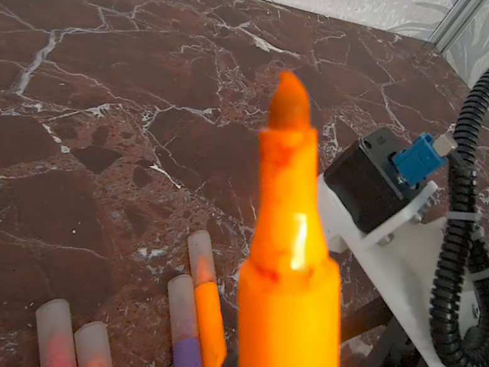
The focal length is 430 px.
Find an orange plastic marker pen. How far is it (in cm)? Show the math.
Pixel: (289, 304)
Edge pixels: (238, 298), (339, 298)
Size in the image = 339 - 238 = 101 px
Real size ~ 1.4 cm
Depth = focal length * real size / size in the image = 430 * 1.4 / 101 = 6.0 cm
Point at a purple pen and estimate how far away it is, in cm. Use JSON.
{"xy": [185, 333], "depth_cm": 24.1}
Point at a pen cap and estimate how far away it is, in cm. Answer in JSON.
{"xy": [180, 288], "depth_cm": 25.6}
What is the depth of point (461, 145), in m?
0.158
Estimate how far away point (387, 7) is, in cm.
76.8
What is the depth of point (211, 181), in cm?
33.8
